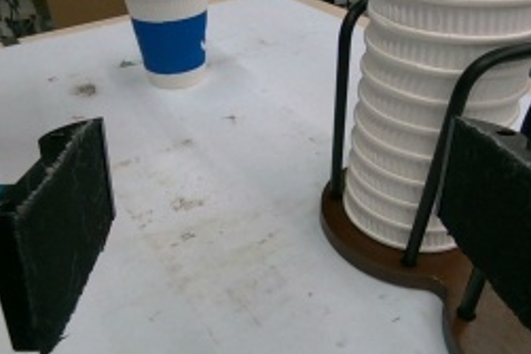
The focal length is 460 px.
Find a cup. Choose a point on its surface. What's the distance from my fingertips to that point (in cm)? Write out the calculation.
Where the fingertips would meet: pixel (275, 197), depth: about 11.2 cm
Cup: pixel (166, 13), depth: about 39.6 cm
Forward = object depth - fingertip depth = 39.6 - 11.2 = 28.4 cm
Right of the fingertips: about -7.2 cm
Down from the fingertips: about -14.2 cm
Distance = sqrt(forward^2 + right^2 + down^2) = sqrt(28.4^2 + (-7.2)^2 + (-14.2)^2) = 32.6 cm
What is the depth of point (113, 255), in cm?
27.2
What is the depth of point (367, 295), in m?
0.243
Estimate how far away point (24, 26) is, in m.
2.009
